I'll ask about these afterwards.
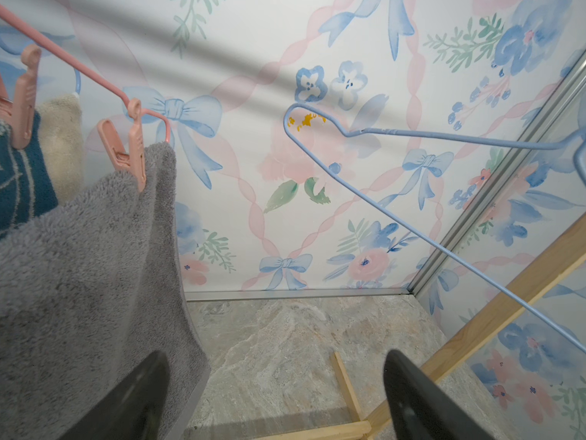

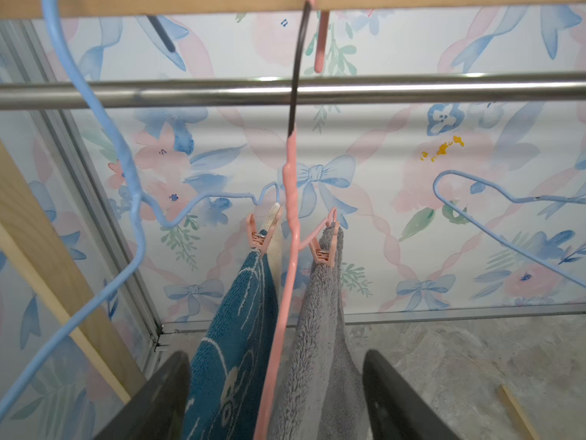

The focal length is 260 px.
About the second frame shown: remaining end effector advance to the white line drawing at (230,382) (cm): 7.4
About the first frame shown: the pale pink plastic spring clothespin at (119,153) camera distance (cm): 20.4
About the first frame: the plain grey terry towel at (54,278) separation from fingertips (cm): 13.5
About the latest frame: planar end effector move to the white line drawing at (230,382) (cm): left 4.0 and down 13.3
